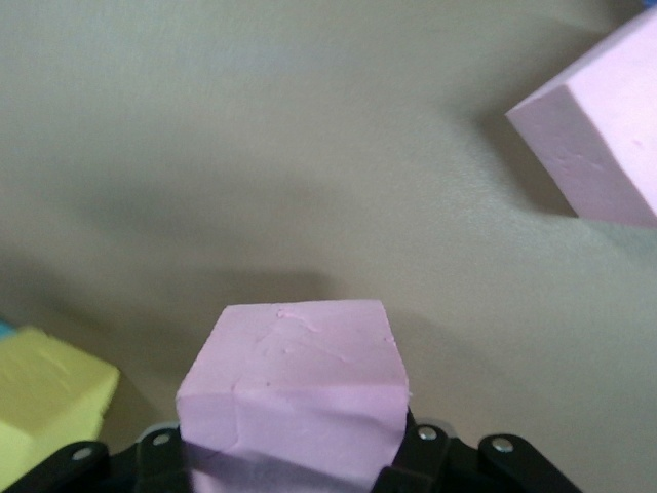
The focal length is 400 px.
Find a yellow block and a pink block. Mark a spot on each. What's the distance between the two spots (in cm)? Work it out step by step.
Yellow block: at (58, 389), depth ≈ 19.5 cm
Pink block: at (293, 397), depth ≈ 10.8 cm
Difference across the image ≈ 12.8 cm
Depth difference = 19.5 − 10.8 = 8.7 cm
Distance = √(difference across the image² + depth difference²) = √(12.8² + 8.7²) = 15.5 cm
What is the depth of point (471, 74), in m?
0.186
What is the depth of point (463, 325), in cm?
20.6
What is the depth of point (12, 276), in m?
0.225
